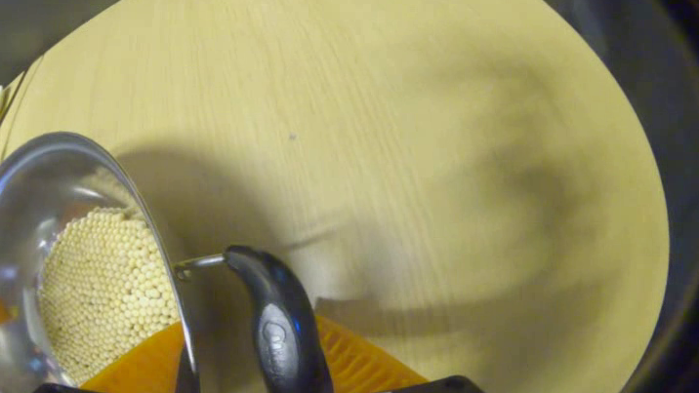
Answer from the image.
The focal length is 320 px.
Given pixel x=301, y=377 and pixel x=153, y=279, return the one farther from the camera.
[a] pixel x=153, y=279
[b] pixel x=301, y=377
[a]
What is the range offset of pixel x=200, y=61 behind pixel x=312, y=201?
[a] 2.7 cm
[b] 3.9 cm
[b]
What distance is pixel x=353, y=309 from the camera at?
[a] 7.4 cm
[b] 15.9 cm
[b]
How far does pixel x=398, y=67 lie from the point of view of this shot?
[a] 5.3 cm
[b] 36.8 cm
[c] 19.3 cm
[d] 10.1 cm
[c]
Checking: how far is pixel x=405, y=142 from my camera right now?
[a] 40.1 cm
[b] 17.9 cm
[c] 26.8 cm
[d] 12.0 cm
[b]
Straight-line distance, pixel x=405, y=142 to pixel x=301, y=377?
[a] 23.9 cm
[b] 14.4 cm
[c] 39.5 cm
[b]
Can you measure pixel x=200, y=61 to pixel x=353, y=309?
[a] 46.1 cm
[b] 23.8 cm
[b]
